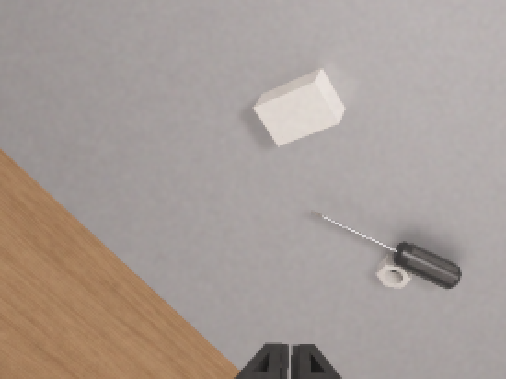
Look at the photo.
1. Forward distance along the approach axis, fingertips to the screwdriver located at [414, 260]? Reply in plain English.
Looking down the gripper's axis, the fingertips are behind the screwdriver located at [414, 260] by 295 mm.
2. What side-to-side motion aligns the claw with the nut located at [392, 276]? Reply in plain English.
The side offset from the fingertips to the nut located at [392, 276] works out to 85 mm to the right.
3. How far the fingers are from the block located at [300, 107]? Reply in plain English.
Distance from the claw tips to the block located at [300, 107] is estimated at 276 mm.
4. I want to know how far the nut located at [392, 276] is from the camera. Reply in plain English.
The distance between the lens and the nut located at [392, 276] is 507 mm.
